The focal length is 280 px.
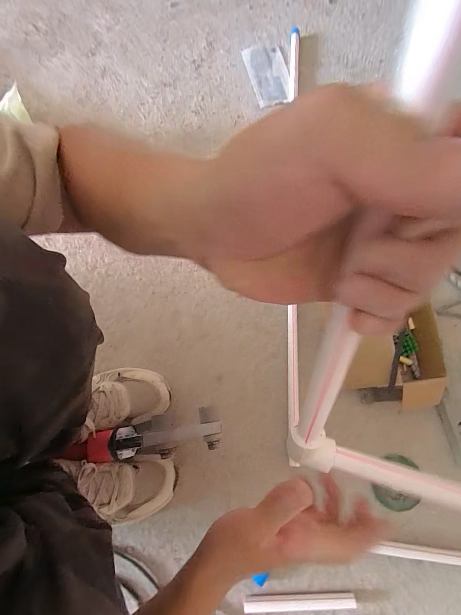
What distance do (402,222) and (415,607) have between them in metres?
0.64

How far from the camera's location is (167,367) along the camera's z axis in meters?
0.57

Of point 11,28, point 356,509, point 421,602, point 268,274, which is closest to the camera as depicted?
point 268,274

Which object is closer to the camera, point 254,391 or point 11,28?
point 254,391

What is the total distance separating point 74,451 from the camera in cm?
47.1

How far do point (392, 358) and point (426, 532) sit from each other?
31.9cm

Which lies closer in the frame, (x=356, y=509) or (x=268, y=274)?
(x=268, y=274)

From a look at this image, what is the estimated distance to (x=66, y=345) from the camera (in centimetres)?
17.4

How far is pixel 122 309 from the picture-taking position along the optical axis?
2.070 feet

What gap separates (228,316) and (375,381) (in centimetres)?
31.5

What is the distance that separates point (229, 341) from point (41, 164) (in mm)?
411

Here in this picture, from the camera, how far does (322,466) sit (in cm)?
21.9

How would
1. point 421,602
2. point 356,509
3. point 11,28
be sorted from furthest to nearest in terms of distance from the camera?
point 11,28 > point 421,602 > point 356,509

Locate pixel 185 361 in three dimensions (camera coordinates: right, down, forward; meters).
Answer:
(-0.089, 0.120, 0.576)

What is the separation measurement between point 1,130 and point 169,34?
2.853ft

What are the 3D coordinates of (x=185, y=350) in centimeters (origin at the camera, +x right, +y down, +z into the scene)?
(-8.9, 9.9, 58.5)

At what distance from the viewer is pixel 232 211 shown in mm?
118

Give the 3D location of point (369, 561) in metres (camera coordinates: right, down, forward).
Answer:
(0.242, 0.447, 0.407)

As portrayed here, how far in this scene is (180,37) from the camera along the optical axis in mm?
916

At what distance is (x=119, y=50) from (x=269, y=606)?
1276 mm

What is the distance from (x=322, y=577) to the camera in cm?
40.4

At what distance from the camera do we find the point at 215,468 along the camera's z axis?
19.29 inches

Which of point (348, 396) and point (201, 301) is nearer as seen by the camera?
point (348, 396)
